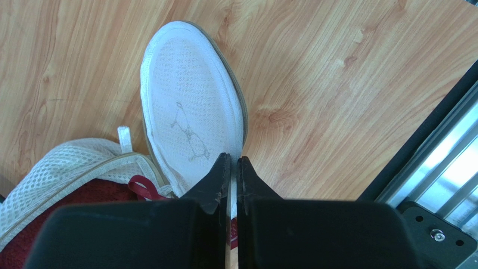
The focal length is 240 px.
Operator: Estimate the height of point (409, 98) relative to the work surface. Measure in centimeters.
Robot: Its height is 0.0 cm.
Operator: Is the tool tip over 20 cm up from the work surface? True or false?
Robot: False
